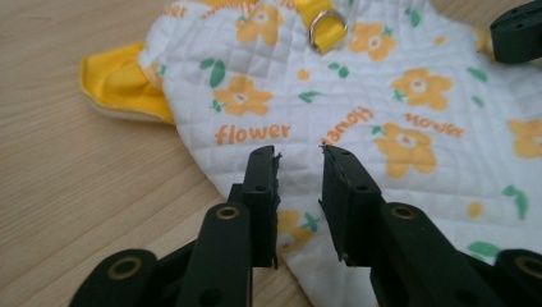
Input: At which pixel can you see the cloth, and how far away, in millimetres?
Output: (384, 96), 147mm
